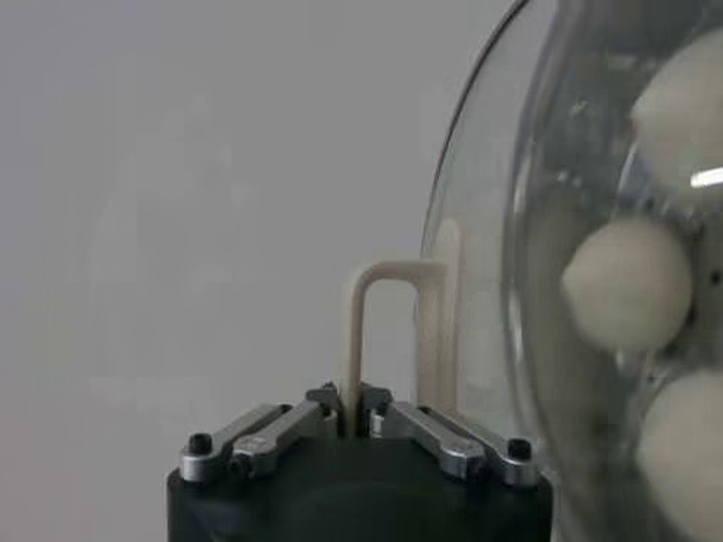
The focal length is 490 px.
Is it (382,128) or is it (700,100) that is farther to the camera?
(382,128)

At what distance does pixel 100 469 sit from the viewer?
1.639ft

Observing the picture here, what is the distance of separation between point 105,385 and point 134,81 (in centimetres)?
32.6

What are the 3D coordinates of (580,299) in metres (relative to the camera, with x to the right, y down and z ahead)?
(0.128, 0.017, 0.293)

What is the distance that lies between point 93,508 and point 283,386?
9.63 inches

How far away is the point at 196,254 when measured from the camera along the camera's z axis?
514 mm

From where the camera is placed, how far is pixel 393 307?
1.707ft

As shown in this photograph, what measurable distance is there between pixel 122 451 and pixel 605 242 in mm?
498

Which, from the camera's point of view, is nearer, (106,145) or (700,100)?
(700,100)

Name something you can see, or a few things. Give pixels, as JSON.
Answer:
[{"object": "glass", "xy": [488, 221]}]

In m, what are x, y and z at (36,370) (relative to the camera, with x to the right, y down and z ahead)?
(-0.353, 0.108, 0.497)

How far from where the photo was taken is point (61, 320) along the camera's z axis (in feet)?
1.634

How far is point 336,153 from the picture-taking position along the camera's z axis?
523mm

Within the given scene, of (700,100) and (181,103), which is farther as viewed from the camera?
(181,103)

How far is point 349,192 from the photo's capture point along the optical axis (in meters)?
0.524

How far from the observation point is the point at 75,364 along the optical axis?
50.2 centimetres

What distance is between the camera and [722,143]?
225mm

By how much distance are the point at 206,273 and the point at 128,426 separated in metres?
0.185
